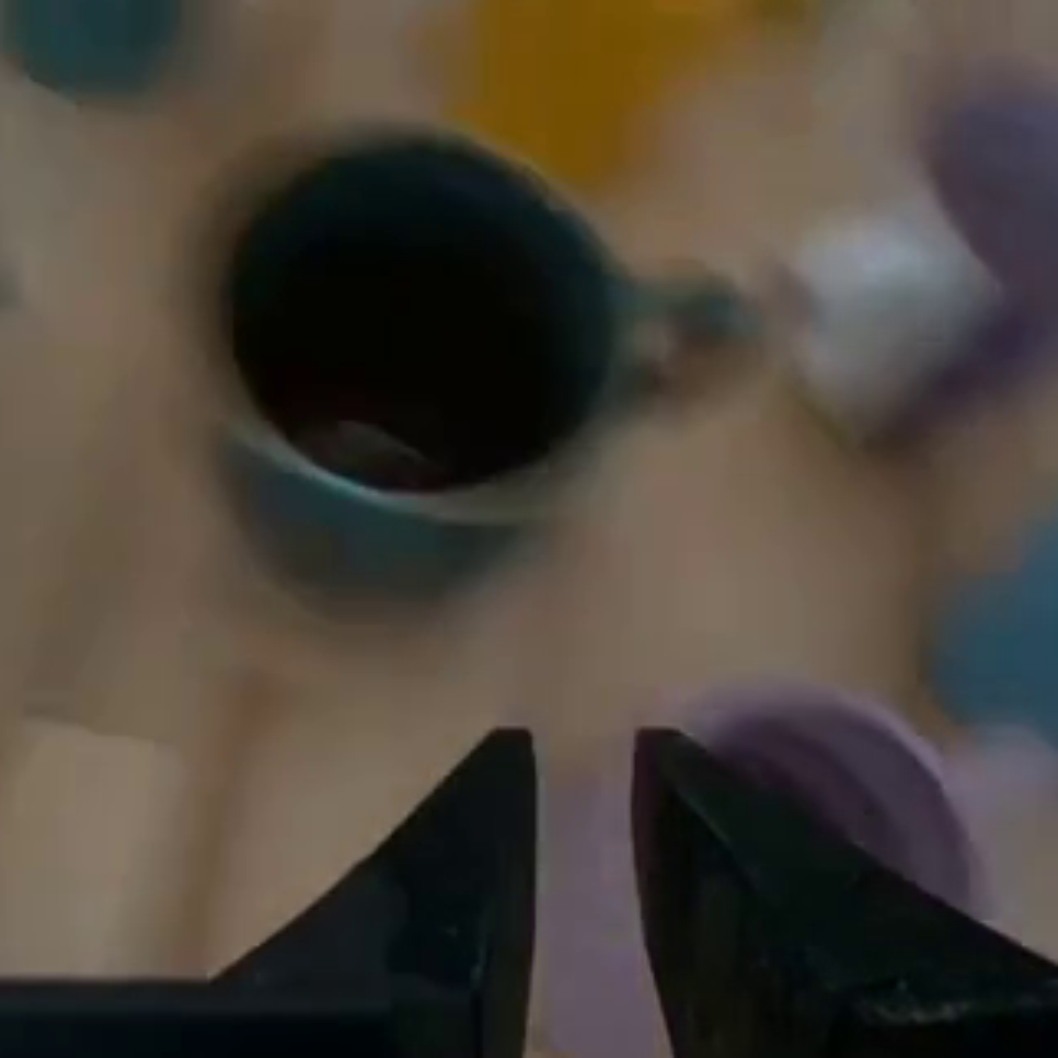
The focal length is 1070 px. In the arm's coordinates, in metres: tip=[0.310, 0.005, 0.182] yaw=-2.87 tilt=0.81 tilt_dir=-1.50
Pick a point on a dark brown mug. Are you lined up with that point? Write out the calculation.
Dark brown mug: at (415, 330)
Where the gripper would land if lowered straight down: (399, 982)
Offset right in the picture ≈ -0.009 m
Offset up in the picture ≈ 0.160 m
Picture right, in the arm's axes = (cos(yaw), sin(yaw)) = (cos(-2.87), sin(-2.87)) = (-0.963, -0.268)
Picture up, in the arm's axes = (-sin(yaw), cos(yaw)) = (0.268, -0.963)
Move = offset right × picture right + offset up × picture up = -0.009 × (-0.963, -0.268) + 0.160 × (0.268, -0.963) = (0.052, -0.152) m
Target = tip + move = (0.310, 0.005) + (0.052, -0.152) = (0.362, -0.147) m
Distance to move = √(0.052² + (-0.152)²) = 0.161 m
Lined up (within 0.02 m)? 0.161 ≥ 0.02, so no
